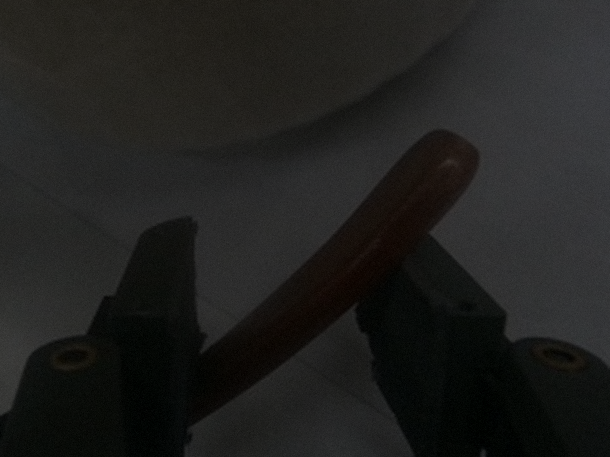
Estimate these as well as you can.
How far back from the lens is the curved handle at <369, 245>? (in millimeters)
I'd estimate 86 mm.
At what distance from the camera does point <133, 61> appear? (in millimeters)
Approximately 102 mm.
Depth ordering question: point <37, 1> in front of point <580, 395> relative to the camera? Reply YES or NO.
NO.
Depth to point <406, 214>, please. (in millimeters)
85 mm.
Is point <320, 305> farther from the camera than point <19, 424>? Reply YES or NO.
YES.
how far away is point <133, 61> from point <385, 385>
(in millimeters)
My estimate is 72 mm.
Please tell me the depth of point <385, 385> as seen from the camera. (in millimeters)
About 92 mm from the camera.
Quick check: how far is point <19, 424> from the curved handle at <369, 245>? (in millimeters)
approx 53 mm
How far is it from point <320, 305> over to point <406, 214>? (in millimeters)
Around 19 mm.
